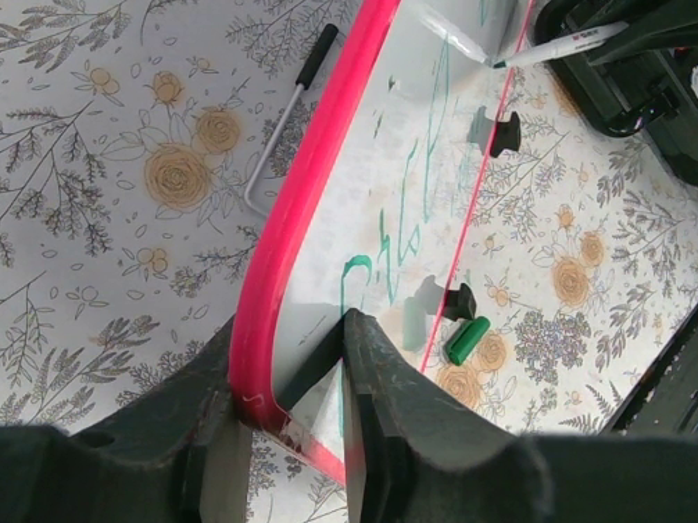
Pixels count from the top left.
Prompt: What's the distance from my viewpoint to the spot at (612,78)?
Response: Looks like 54.6 centimeters.

Prompt: What's the distance from my viewpoint to the spot at (365,298)?
Response: Looks like 16.0 centimeters.

Prompt: What's the distance from my viewpoint to the spot at (643,412)?
Response: Looks like 51.4 centimeters.

